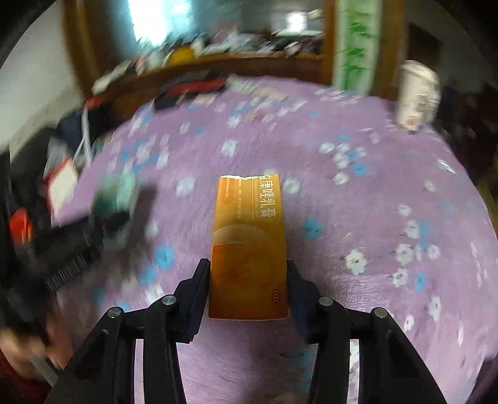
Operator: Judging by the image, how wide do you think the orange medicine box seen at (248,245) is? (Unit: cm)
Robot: Around 4.5 cm.
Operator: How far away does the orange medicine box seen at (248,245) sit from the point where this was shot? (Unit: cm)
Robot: Around 11.3 cm.
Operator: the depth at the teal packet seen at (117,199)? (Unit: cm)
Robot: Around 16.0 cm.
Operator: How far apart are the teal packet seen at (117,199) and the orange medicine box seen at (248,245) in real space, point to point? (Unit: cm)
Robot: Around 14.2 cm.
